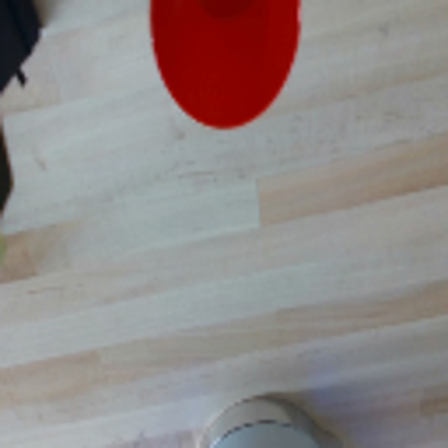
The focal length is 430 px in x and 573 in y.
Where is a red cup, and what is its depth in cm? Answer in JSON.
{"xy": [225, 57], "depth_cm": 25.5}
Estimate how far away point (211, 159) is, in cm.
32.7
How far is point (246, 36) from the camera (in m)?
0.261
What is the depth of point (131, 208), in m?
0.343
